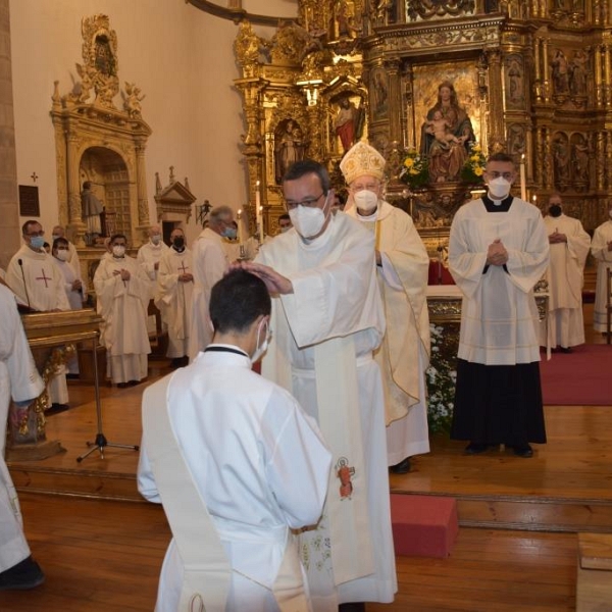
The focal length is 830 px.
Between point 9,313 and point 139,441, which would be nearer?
point 9,313

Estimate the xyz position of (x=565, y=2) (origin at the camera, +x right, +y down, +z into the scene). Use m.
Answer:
(5.41, -6.32, 17.34)

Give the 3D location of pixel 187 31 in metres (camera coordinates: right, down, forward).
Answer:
(-2.69, -6.22, 18.84)

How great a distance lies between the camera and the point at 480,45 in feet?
50.0

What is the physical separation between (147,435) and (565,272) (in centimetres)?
989

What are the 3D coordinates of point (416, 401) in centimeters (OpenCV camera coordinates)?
(72, 62, 545)

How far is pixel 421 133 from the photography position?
15844mm

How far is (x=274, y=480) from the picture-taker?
2.34 metres

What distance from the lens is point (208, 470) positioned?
2.39 meters

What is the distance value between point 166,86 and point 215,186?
2.67 m

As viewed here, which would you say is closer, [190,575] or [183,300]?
[190,575]

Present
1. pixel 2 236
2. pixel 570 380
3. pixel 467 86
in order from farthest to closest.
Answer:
1. pixel 467 86
2. pixel 2 236
3. pixel 570 380

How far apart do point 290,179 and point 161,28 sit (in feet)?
50.8

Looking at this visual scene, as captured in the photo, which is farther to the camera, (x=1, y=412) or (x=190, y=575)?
(x=1, y=412)

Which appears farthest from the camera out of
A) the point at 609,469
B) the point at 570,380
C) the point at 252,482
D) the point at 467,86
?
the point at 467,86

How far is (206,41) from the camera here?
19375mm

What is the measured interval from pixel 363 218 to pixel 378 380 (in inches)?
77.9

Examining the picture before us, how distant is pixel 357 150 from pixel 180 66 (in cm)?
1402

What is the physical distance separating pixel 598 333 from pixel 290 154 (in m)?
8.75

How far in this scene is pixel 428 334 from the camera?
18.8ft

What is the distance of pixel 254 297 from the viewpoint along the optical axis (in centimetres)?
246

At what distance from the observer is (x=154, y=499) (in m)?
2.64

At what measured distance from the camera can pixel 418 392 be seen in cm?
548
